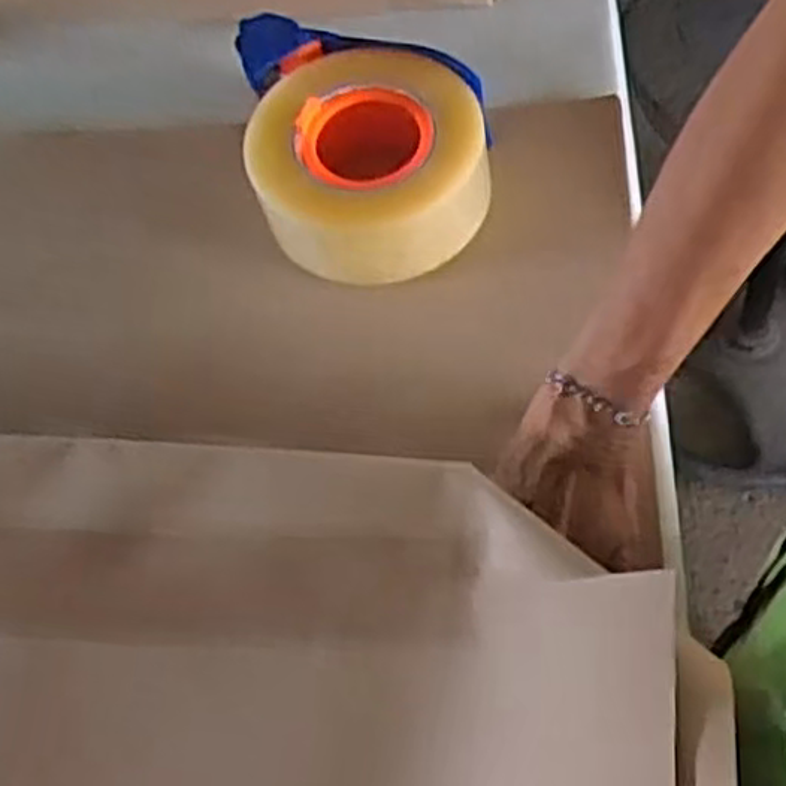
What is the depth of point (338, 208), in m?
0.542
